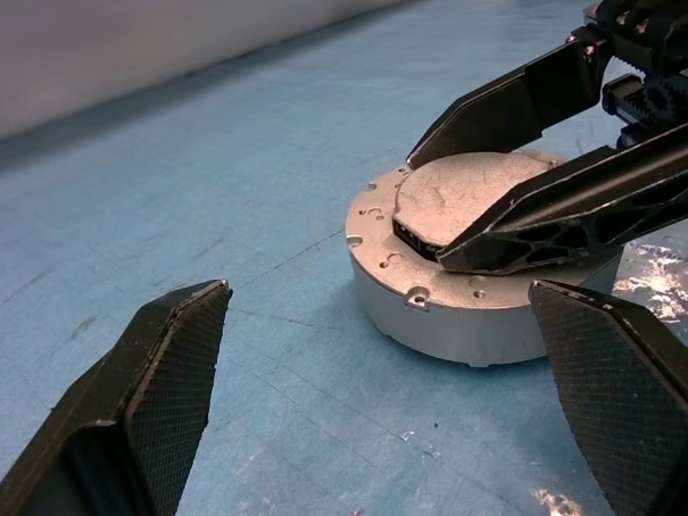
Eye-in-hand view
- distance from camera to point (324, 333)?
- 6.9 inches
- distance from camera to the motor housing seen at (459, 314)?
- 5.2 inches
- distance from camera to point (513, 488)?
- 4.7 inches
